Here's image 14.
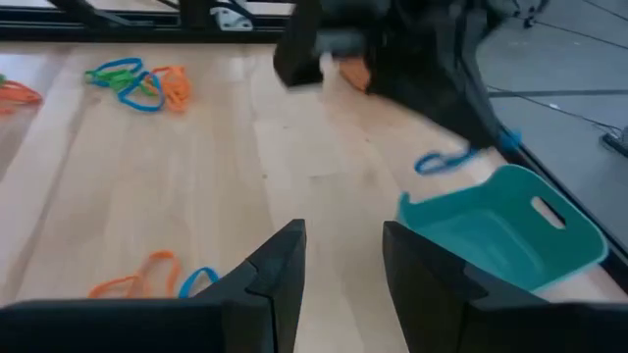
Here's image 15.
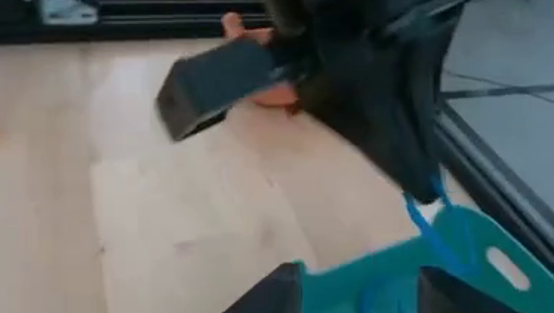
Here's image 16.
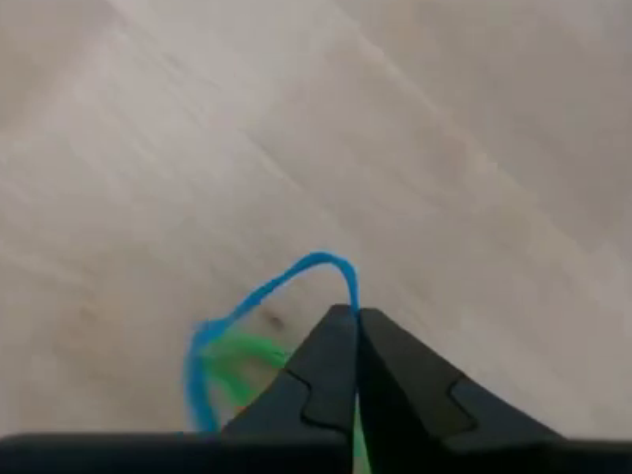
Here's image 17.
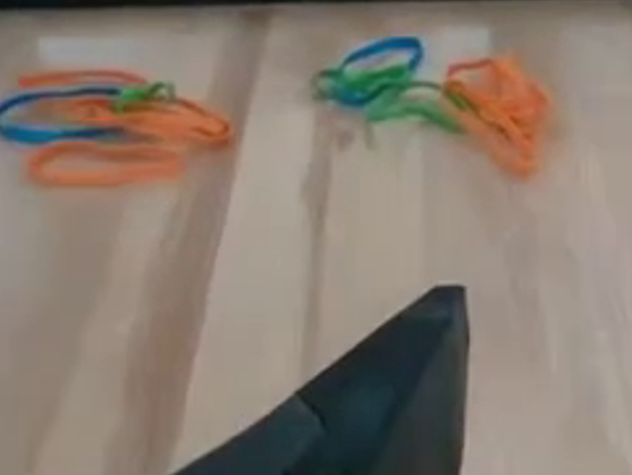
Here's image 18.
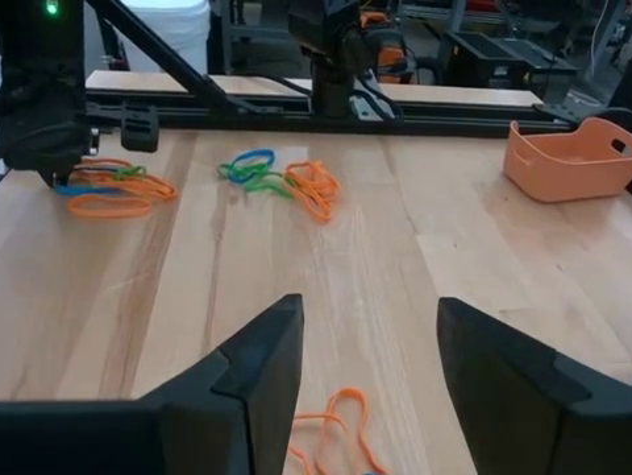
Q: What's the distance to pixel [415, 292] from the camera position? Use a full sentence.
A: From where the picture was taken, pixel [415, 292] is about 36.3 centimeters away.
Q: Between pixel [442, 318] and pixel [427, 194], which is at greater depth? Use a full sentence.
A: Measured from the camera, the farther of pixel [442, 318] and pixel [427, 194] is pixel [427, 194].
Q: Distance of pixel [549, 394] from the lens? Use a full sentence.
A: From where the picture was taken, pixel [549, 394] is about 6.0 centimeters away.
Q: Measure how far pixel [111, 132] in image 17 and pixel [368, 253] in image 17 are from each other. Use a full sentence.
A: Between pixel [111, 132] in image 17 and pixel [368, 253] in image 17, the distance is 16.7 centimeters.
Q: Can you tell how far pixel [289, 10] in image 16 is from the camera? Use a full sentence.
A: The distance from the camera to pixel [289, 10] in image 16 is 15.1 centimeters.
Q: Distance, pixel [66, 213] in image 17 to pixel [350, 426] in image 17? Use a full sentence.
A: The estimated distance from pixel [350, 426] in image 17 to pixel [66, 213] in image 17 is 38.5 centimeters.
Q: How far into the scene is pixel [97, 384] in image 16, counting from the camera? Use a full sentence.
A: The scene depth at pixel [97, 384] in image 16 is 14.4 centimeters.
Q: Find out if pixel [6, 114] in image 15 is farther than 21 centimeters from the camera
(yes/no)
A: Yes.
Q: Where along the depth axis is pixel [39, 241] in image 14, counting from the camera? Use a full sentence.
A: The range from the camera to pixel [39, 241] in image 14 is 25.0 centimeters.
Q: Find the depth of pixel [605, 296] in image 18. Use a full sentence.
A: The camera sees pixel [605, 296] in image 18 at a depth of 37.2 centimeters.
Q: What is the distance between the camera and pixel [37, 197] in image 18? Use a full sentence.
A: Pixel [37, 197] in image 18 lies at roughly 42.9 centimeters from the camera.
